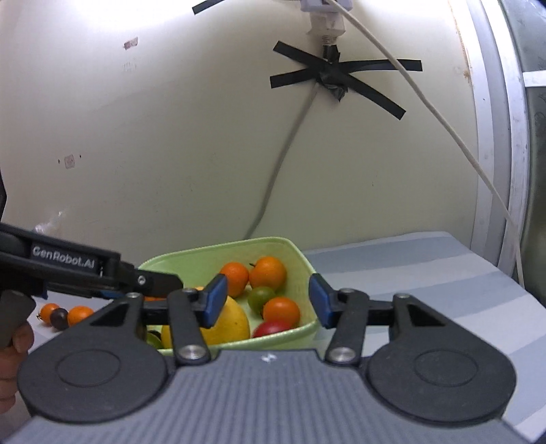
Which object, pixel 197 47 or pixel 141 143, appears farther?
pixel 141 143

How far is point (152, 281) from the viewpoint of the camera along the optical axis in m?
0.154

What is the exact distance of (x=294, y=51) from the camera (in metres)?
0.293

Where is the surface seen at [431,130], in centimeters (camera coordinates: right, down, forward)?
(25.0, -13.3, 30.4)

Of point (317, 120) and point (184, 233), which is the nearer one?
point (317, 120)

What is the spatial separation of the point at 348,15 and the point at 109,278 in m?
0.289

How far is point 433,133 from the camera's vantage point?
30.4 cm

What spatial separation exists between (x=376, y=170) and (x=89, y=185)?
1.674 ft

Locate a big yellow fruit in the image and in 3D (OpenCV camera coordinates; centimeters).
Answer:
(235, 323), at (-2.0, 6.9, 15.3)

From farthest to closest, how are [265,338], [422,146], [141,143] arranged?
1. [141,143]
2. [422,146]
3. [265,338]

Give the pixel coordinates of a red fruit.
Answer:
[271,328]

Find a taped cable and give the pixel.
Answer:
[328, 79]

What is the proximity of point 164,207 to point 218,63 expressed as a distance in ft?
0.806

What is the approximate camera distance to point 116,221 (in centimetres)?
41.3

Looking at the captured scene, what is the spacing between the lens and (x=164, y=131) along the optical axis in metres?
0.352

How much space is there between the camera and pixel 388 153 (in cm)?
32.5

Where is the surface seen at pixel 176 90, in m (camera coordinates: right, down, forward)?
(-0.138, -0.195, 0.330)

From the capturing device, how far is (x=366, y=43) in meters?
0.276

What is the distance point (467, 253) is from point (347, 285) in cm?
18.6

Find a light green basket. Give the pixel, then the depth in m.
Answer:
(300, 260), 0.222 m

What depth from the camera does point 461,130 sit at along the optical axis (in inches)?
11.57
